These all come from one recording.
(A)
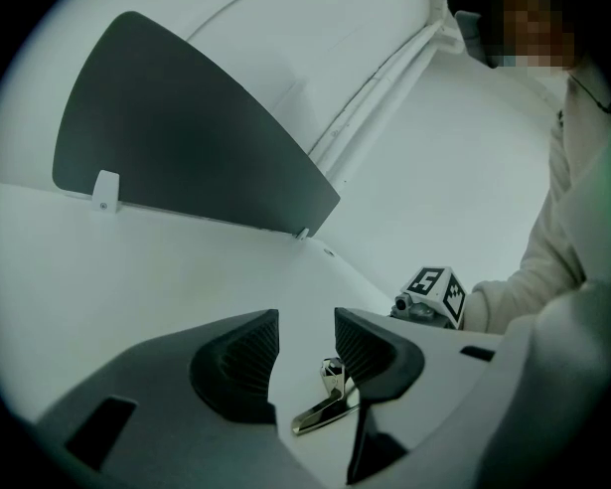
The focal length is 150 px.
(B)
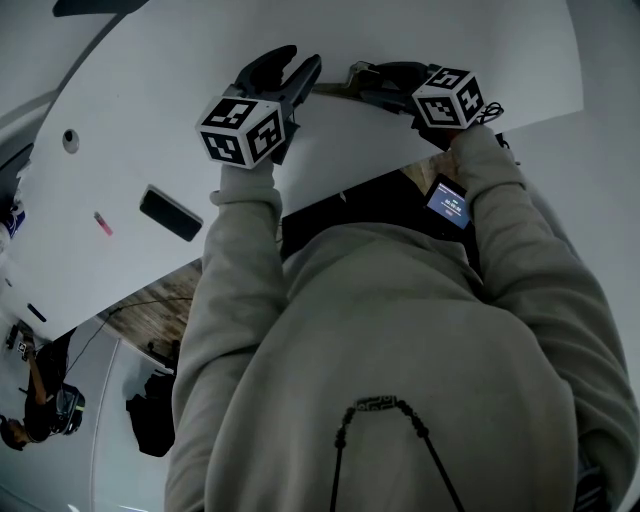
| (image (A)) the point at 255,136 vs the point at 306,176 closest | the point at 255,136 |
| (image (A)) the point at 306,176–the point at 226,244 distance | 0.302 meters |
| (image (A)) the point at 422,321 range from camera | 0.171 meters |
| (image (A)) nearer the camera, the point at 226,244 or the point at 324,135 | the point at 226,244 |
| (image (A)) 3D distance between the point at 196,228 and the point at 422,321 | 0.438 meters |
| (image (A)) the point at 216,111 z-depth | 0.177 meters |
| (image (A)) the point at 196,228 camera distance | 0.275 meters |
